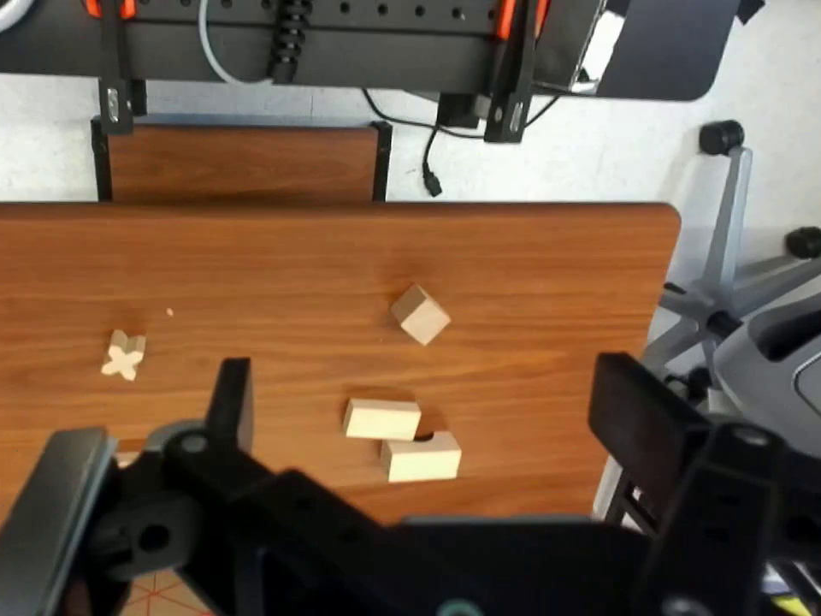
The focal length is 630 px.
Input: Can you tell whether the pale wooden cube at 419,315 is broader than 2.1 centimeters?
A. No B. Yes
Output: B.
